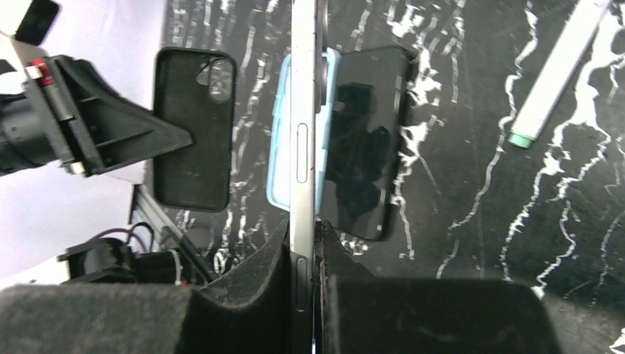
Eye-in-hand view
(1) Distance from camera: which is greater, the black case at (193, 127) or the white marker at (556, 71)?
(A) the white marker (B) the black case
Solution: B
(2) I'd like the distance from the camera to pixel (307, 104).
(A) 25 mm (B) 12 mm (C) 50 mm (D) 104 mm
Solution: D
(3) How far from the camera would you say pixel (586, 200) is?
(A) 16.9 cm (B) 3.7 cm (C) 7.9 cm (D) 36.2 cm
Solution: A
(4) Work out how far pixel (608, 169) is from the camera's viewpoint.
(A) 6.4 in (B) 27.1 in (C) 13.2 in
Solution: A
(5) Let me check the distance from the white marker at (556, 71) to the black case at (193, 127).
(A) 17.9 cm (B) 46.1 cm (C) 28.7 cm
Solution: C
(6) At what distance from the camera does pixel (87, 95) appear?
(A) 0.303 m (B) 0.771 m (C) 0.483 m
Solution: A
